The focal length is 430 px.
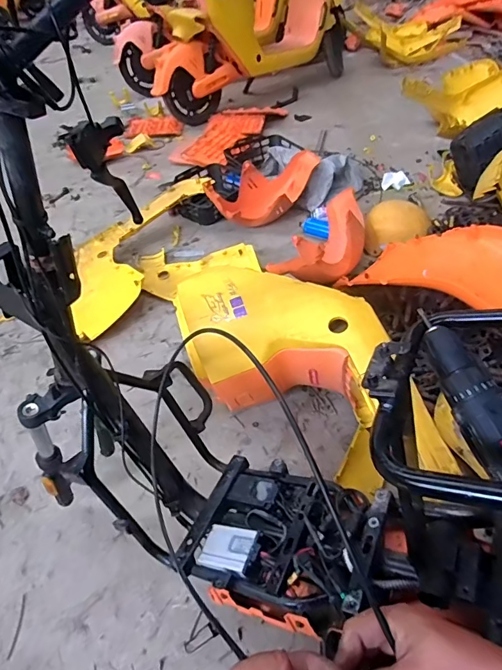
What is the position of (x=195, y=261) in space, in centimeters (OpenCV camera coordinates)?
(-19.3, -25.6, 151.4)

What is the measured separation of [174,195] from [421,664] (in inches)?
64.84

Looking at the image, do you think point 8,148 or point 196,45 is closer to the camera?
point 8,148

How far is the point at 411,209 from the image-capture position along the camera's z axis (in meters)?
1.46

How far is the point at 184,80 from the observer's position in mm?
2301

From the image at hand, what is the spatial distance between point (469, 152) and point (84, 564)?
5.754 ft

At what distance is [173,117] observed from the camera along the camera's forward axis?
2.52 m

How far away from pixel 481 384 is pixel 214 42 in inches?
95.97

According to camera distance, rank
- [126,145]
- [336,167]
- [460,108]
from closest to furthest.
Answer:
[336,167]
[460,108]
[126,145]

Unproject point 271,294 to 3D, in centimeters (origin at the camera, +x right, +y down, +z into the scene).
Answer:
(4.6, -9.4, 99.8)

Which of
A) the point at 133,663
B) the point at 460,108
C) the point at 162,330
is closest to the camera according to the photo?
the point at 133,663

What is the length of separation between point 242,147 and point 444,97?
0.93m

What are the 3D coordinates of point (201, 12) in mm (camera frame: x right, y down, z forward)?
(-241, -1567, 2108)

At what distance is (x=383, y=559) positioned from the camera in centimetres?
62.1

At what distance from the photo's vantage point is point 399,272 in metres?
1.17

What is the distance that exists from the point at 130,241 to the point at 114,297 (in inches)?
14.99

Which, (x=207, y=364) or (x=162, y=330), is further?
(x=162, y=330)

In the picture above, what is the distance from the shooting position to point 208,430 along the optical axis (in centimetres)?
112.7

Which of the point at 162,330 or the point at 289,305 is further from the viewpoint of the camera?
the point at 162,330

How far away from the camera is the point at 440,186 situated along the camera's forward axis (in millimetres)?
1831

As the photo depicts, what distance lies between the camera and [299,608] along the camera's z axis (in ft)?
2.00

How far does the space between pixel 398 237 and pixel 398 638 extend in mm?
1305

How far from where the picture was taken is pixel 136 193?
2058 mm
